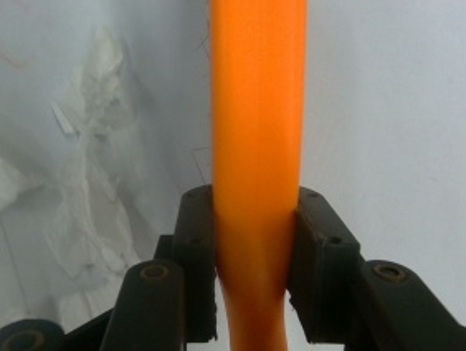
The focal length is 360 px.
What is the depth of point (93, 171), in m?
0.15
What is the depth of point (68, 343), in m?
0.06
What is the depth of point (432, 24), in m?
0.18
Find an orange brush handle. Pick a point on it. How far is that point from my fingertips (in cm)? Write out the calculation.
Where the fingertips would meet: pixel (245, 222), depth ≈ 11.2 cm
Orange brush handle: pixel (258, 24), depth ≈ 7.8 cm
Ahead = object depth - fingertip depth = 7.8 - 11.2 = -3.4 cm
Right of the fingertips ≈ 0.0 cm
Down from the fingertips ≈ -4.6 cm
Total distance = sqrt(ahead^2 + right^2 + down^2) = sqrt((-3.4)^2 + 0.0^2 + (-4.6)^2) = 5.7 cm
